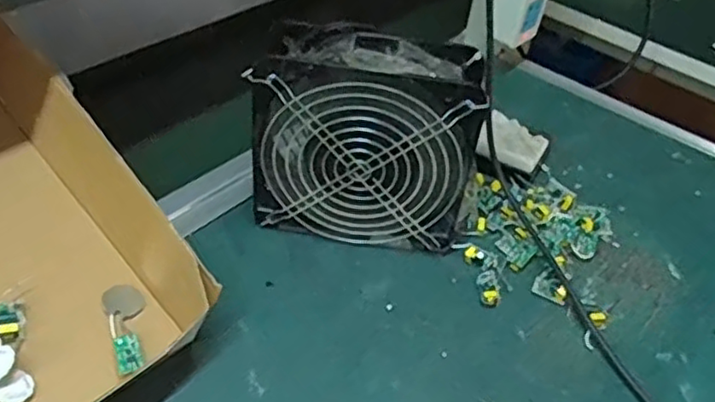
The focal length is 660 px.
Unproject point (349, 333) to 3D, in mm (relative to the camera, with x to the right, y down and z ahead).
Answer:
(-5, 89, 443)

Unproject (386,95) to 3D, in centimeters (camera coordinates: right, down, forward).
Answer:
(1.8, -6.6, 41.3)

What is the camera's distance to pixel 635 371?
1.440ft

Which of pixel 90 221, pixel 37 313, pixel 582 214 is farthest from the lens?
pixel 582 214

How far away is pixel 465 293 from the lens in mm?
473

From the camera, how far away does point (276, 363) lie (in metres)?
0.420

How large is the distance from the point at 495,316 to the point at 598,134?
0.892ft

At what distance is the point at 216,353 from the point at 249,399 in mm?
40

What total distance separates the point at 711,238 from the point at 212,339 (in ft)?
1.332

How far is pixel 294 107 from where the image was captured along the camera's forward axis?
1.393 feet

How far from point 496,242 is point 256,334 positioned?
0.198 metres

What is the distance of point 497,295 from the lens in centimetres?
46.6

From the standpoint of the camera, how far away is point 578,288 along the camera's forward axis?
0.486 meters

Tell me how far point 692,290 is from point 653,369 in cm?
9.0

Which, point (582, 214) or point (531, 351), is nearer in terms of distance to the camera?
point (531, 351)

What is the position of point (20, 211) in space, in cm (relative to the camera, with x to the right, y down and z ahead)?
(-22.4, 0.7, 44.0)

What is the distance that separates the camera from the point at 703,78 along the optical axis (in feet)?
2.528

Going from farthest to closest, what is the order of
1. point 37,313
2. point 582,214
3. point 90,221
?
point 582,214 > point 90,221 > point 37,313

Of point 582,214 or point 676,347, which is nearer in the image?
point 676,347

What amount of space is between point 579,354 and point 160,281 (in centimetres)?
28.1

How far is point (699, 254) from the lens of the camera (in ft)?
1.729

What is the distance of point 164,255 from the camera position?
41.3 centimetres
